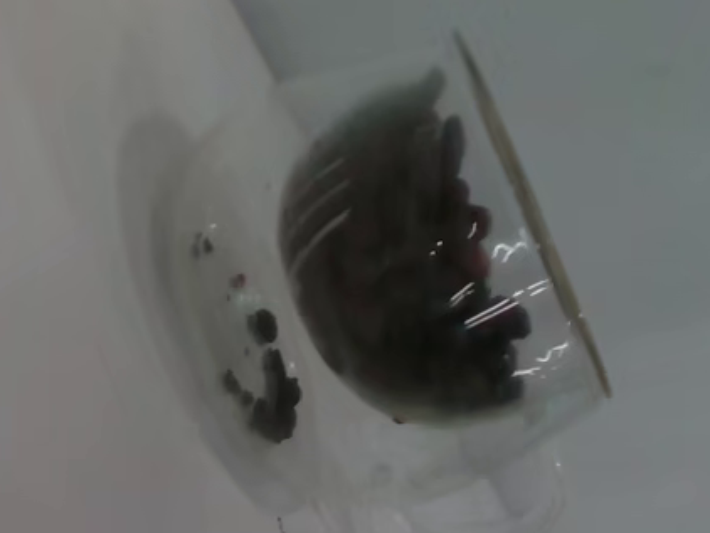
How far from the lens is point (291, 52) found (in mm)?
450

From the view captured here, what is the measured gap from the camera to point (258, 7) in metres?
0.437

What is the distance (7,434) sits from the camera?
0.140 metres

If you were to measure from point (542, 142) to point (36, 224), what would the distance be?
1.148ft

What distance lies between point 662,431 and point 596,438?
0.037 m

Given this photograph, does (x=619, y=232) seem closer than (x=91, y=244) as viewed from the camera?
No

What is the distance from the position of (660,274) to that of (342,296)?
14.70 inches

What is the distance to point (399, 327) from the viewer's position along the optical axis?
201 mm

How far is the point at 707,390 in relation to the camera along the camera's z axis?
0.588m

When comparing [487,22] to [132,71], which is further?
[487,22]

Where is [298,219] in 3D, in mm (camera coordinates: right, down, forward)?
(-11, -10, 207)

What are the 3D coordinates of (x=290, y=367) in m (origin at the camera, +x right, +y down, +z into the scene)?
(-0.016, 0.025, 0.251)

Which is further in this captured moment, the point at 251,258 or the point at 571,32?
the point at 571,32

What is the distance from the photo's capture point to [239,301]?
244mm

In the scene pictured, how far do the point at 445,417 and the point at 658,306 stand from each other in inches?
14.53

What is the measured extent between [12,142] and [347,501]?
0.153 meters

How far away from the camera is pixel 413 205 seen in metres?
0.195

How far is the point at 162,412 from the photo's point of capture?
0.194m

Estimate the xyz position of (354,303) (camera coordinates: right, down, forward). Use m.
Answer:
(0.000, 0.007, 0.201)

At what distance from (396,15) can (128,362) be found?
0.294 metres

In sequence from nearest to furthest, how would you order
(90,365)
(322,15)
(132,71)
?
1. (90,365)
2. (132,71)
3. (322,15)

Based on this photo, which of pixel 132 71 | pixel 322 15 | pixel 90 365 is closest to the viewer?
pixel 90 365

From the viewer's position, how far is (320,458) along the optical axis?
26.1 cm
